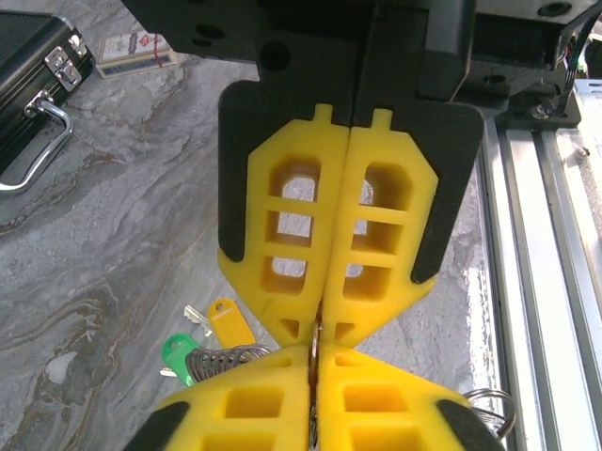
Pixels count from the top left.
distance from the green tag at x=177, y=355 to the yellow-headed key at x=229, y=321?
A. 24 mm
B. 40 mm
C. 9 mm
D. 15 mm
B. 40 mm
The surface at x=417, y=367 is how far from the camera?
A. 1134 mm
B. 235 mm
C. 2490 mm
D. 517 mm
B. 235 mm
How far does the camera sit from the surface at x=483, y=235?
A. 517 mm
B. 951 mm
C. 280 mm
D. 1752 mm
C. 280 mm
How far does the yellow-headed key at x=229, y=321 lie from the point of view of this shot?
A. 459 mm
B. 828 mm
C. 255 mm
C. 255 mm
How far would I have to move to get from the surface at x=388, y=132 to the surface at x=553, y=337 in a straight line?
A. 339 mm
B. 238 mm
B. 238 mm
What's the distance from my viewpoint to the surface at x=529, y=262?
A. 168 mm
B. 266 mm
B. 266 mm
